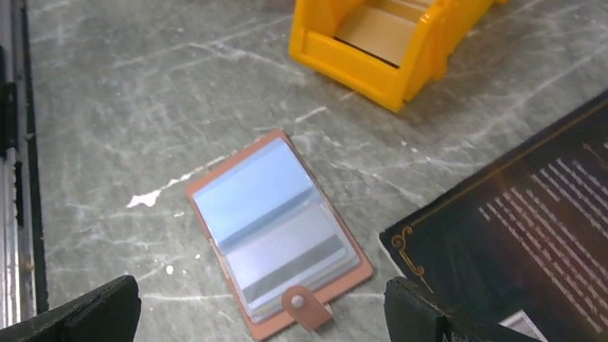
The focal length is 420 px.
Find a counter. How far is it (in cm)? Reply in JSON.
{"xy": [121, 109], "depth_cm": 46.2}
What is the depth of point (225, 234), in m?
0.35
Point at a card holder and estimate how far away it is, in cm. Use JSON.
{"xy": [306, 310], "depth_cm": 28.8}
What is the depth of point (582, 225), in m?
0.26
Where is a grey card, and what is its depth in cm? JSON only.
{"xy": [285, 263], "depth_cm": 32.6}
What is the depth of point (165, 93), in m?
0.45
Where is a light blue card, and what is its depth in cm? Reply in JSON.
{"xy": [253, 199], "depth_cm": 35.4}
